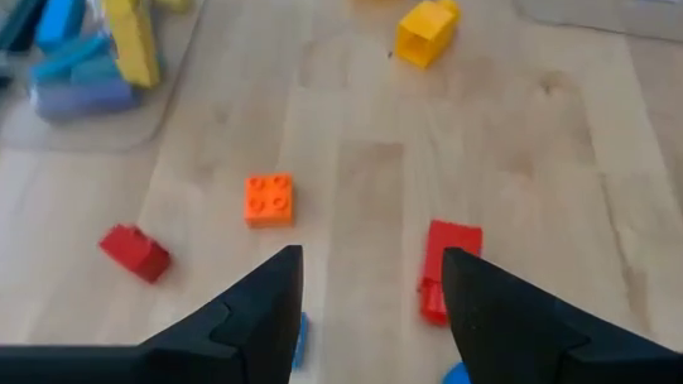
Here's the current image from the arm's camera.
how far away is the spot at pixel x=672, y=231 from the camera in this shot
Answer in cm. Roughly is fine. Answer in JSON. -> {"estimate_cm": 27}
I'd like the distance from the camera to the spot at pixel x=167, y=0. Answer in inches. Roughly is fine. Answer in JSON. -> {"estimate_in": 15}
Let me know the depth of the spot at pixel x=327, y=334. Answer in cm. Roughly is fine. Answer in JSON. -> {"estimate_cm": 25}
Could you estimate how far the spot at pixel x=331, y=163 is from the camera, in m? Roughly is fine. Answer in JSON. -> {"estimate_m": 0.31}
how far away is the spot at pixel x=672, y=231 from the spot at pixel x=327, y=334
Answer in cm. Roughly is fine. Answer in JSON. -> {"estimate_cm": 24}
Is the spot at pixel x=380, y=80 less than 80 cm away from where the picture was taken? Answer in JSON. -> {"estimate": true}
